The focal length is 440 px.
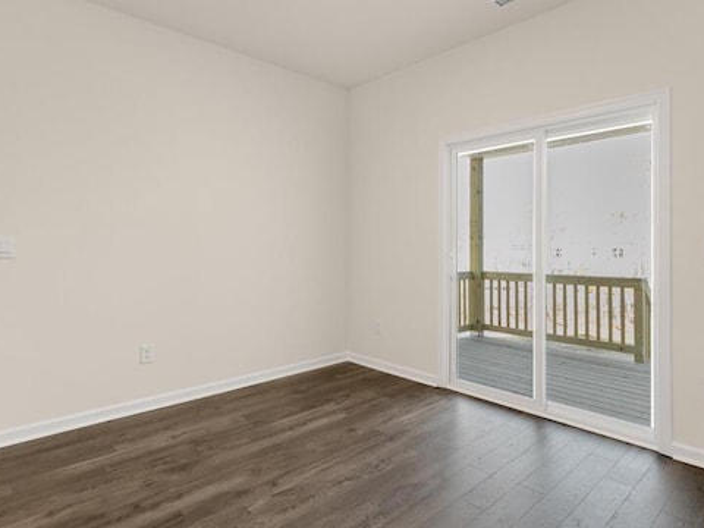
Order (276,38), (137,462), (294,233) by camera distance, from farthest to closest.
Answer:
(294,233)
(276,38)
(137,462)

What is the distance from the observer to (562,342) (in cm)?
316

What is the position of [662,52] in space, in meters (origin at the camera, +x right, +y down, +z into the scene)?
(1.78, -1.22, 2.48)

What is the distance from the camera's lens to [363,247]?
4503 millimetres

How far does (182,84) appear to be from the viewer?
3465mm

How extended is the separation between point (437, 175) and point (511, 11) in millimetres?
1293

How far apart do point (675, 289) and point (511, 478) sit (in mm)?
1419

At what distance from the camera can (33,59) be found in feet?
9.23

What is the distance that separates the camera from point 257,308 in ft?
13.0

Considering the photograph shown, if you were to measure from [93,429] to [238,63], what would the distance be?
2.98m

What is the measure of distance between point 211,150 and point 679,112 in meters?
3.21

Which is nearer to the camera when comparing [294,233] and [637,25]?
[637,25]

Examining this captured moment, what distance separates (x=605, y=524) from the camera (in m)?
1.87

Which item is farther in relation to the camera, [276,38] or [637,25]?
[276,38]

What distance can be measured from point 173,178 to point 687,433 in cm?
376

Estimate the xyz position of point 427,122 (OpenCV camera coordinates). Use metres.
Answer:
(0.66, -1.23, 3.83)

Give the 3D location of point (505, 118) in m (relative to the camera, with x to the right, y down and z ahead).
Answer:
(1.14, -1.08, 3.26)

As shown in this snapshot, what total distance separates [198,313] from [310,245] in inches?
49.2

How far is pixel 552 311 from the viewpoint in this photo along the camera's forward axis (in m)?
3.16

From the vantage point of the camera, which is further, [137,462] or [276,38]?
[276,38]

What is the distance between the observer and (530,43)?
3.08 meters

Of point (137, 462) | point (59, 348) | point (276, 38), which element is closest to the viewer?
point (137, 462)

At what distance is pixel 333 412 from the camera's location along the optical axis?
3218 mm
